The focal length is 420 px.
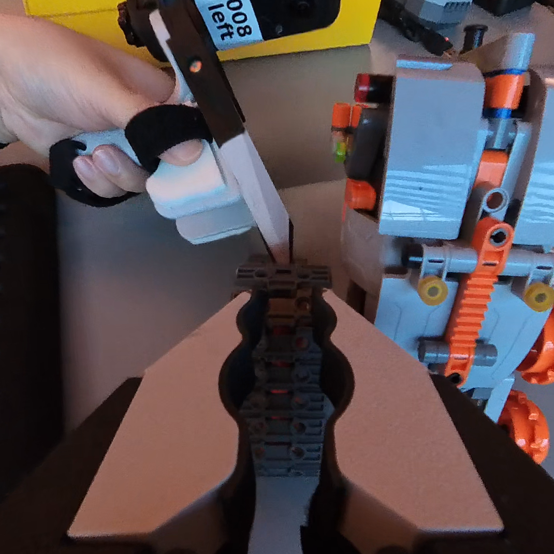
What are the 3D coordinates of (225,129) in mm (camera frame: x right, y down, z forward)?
(-23, -66, 206)

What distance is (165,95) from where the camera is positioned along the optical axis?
0.248m

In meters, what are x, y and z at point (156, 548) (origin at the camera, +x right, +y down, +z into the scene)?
(-0.018, 0.041, 0.059)

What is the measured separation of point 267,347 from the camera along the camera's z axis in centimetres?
15.9

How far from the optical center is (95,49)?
0.771 feet

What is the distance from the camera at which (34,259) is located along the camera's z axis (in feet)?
0.843

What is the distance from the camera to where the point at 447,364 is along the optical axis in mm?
133

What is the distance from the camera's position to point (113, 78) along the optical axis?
0.728 feet

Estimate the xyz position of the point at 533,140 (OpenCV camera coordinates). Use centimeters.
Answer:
(7.1, -3.6, 11.8)

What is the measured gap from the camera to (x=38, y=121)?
0.240 metres

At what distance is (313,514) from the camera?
183 millimetres

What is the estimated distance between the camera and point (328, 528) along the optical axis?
0.178 meters
